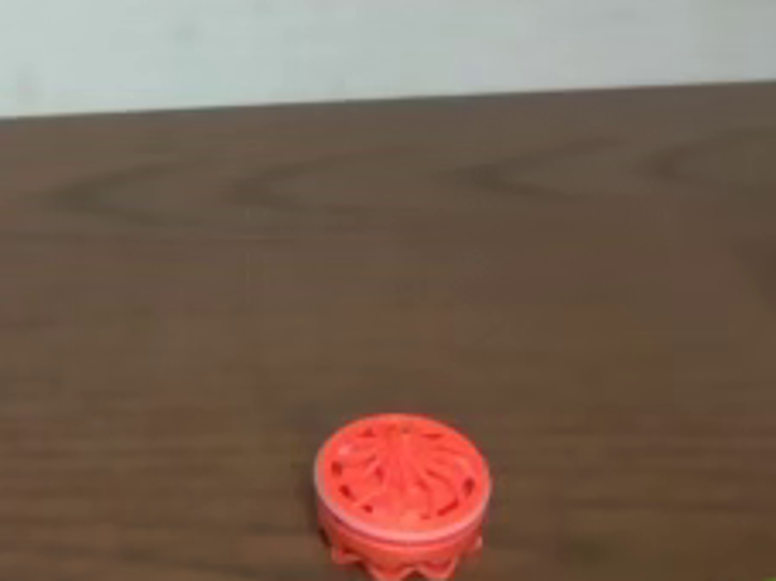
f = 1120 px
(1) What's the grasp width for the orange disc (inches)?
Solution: about 1.9 inches
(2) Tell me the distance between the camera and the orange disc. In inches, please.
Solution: about 13.1 inches
